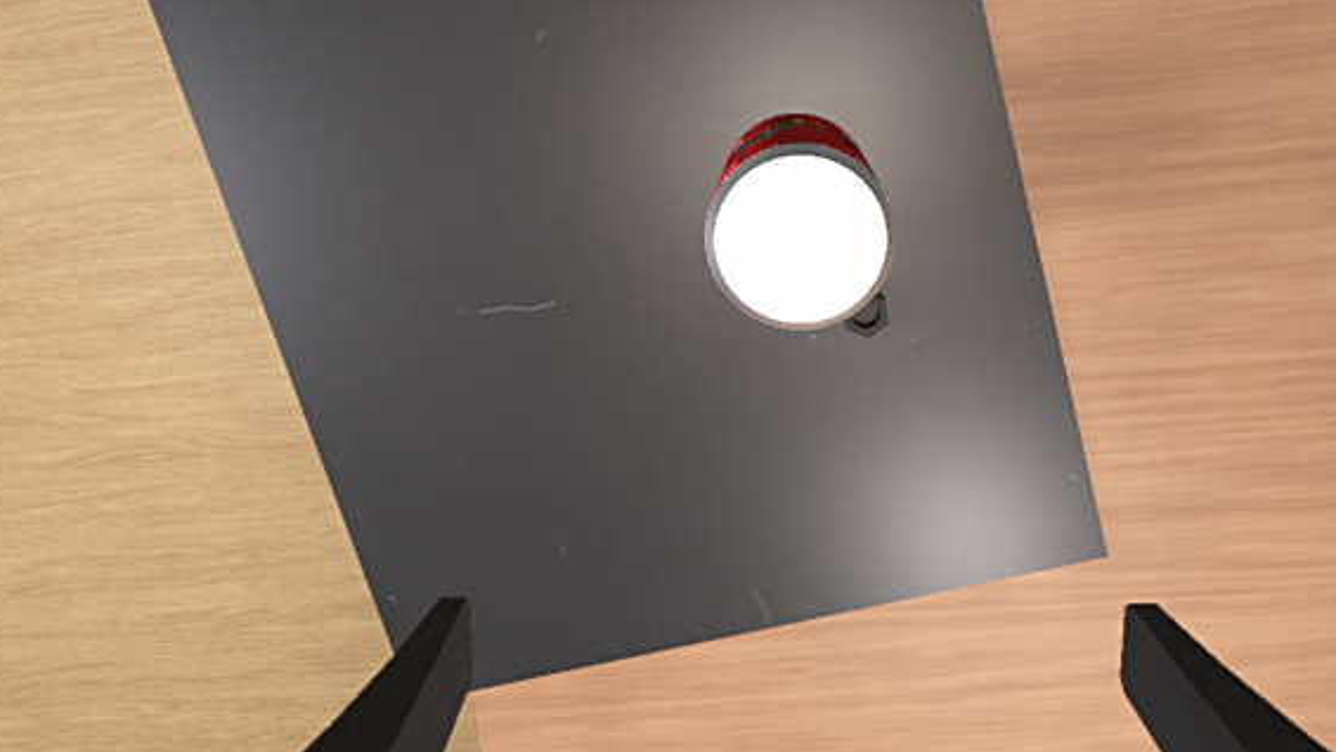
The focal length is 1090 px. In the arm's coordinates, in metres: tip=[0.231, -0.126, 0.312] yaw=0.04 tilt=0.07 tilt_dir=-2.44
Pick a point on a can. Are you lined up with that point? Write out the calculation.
Can: pixel (800, 225)
Where the gripper would land: (785, 263)
Error right in the image ≈ 0.005 m
Error up in the image ≈ 0.013 m
Image right, in the arm's axes = (cos(yaw), sin(yaw)) = (cos(0.04), sin(0.04)) = (0.999, 0.040)
Image up, in the arm's axes = (-sin(yaw), cos(yaw)) = (-0.040, 0.999)
Move = error right × image right + error up × image up = 0.005 × (0.999, 0.040) + 0.013 × (-0.040, 0.999) = (0.004, 0.013) m
Goal = tip + move = (0.231, -0.126) + (0.004, 0.013) = (0.235, -0.113) m
Length of the move = √(0.004² + 0.013²) = 0.014 m
Lined up (within 0.02 m)? 0.014 < 0.02, so yes
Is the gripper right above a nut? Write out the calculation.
Nut: pixel (871, 325)
Where the gripper would land: (785, 263)
Error right in the image ≈ 0.040 m
Error up in the image ≈ -0.056 m
Image right, in the arm's axes = (cos(yaw), sin(yaw)) = (cos(0.04), sin(0.04)) = (0.999, 0.040)
Image up, in the arm's axes = (-sin(yaw), cos(yaw)) = (-0.040, 0.999)
Move = error right × image right + error up × image up = 0.040 × (0.999, 0.040) + (-0.056) × (-0.040, 0.999) = (0.042, -0.054) m
Goal = tip + move = (0.231, -0.126) + (0.042, -0.054) = (0.273, -0.180) m
Length of the move = √(0.042² + (-0.054)²) = 0.068 m
Lined up (within 0.02 m)? 0.068 ≥ 0.02, so no
